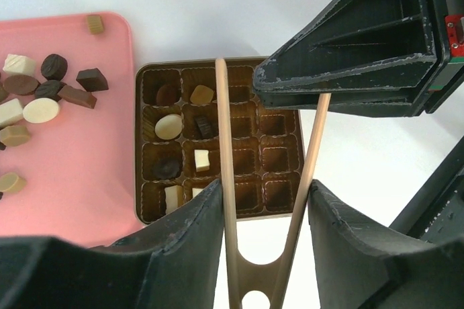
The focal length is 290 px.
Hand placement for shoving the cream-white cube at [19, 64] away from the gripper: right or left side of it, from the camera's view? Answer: right
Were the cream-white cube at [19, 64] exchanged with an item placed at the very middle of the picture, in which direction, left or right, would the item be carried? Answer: left
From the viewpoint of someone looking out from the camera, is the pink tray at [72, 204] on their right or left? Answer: left
